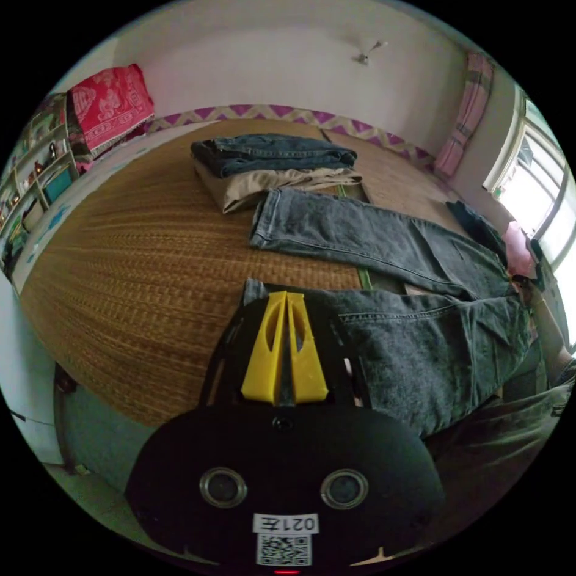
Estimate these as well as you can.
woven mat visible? yes
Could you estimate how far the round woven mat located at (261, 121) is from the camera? not in this picture
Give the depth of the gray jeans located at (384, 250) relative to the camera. ~0.305 meters
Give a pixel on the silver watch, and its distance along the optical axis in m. not in this picture
